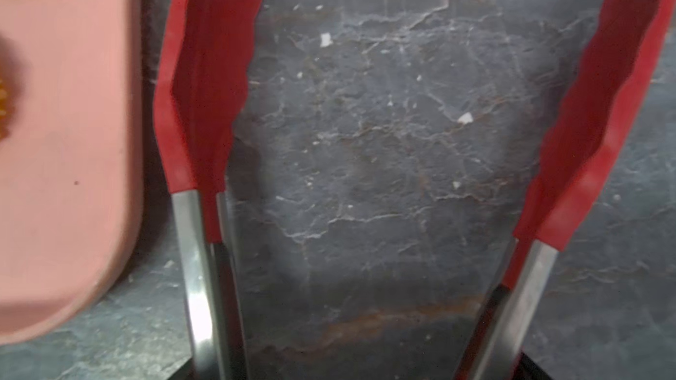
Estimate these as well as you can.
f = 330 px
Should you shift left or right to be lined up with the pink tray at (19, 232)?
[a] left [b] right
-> a
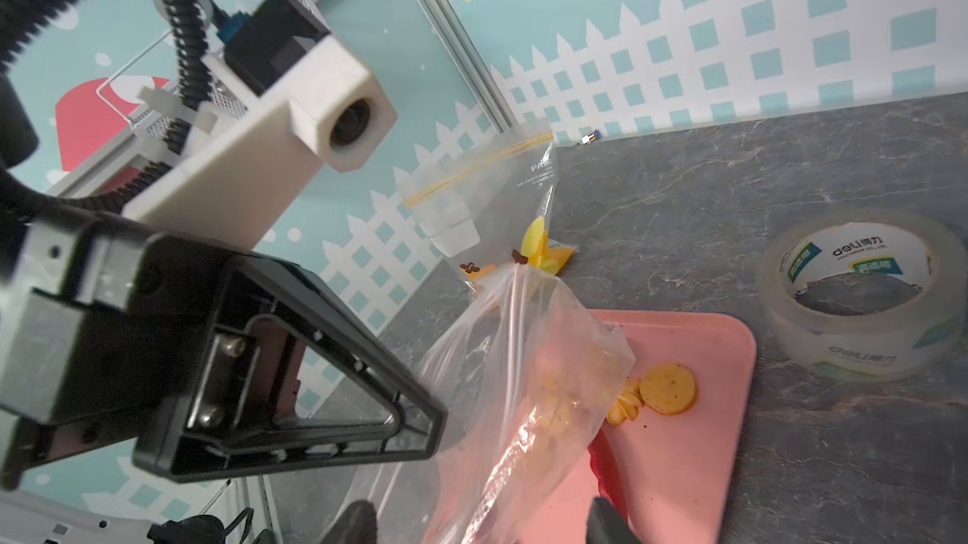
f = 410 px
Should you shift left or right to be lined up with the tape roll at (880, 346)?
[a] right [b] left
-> a
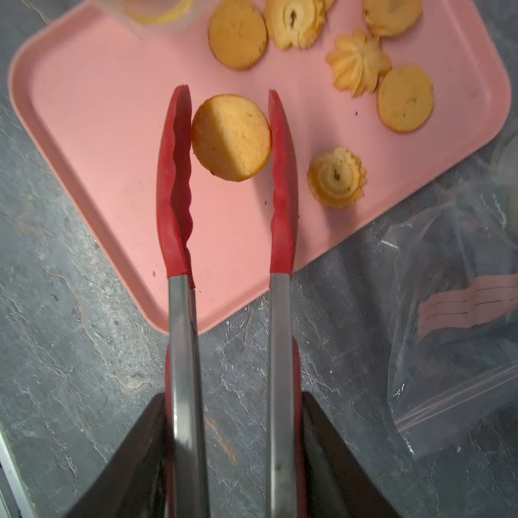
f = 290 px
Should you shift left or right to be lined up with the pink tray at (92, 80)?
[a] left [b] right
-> a
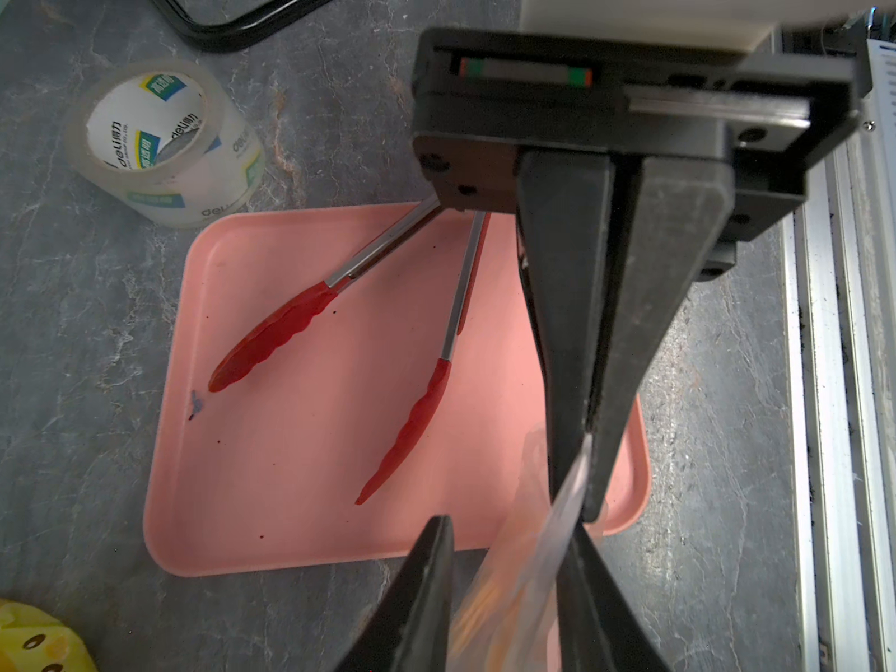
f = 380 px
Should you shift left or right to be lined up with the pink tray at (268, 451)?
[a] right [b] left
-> b
